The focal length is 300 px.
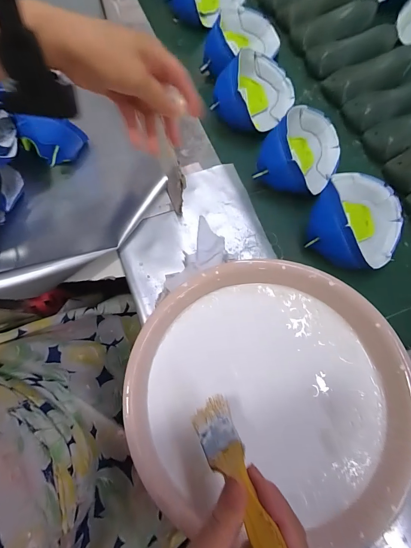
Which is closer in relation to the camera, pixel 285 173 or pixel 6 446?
pixel 6 446

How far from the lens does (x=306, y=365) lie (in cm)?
37.0

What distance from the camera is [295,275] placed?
1.246 feet

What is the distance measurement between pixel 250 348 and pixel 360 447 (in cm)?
16.1

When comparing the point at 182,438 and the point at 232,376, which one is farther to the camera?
the point at 232,376

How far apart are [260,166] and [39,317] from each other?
1.532 feet

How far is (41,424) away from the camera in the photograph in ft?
1.022

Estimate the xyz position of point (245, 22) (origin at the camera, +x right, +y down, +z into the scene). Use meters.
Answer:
(0.091, -0.579, 0.745)

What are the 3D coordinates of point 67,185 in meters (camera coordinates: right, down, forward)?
(-0.263, -0.167, 0.575)

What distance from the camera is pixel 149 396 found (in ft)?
1.246

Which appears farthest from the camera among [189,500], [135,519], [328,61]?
[328,61]

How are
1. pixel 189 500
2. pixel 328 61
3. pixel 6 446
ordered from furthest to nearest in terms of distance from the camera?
pixel 328 61 → pixel 189 500 → pixel 6 446

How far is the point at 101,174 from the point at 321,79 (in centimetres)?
55.1

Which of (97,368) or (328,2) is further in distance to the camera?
(328,2)

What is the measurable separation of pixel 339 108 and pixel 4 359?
31.98 inches

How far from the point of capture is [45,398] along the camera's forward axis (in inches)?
15.37

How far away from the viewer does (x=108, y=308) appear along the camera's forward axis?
1.759ft

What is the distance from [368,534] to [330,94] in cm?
78.7

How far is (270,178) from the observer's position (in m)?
0.573

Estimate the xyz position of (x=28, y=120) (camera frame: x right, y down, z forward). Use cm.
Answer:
(-29.1, -25.0, 50.3)

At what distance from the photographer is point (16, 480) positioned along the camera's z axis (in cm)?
23.1

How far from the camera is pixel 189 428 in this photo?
0.330 metres

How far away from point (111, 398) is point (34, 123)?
473 millimetres
